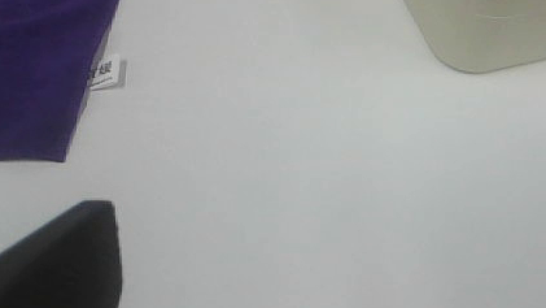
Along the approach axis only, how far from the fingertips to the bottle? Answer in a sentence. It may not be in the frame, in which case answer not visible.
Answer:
not visible
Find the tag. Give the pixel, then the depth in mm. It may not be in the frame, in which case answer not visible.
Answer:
(x=104, y=73), 435 mm
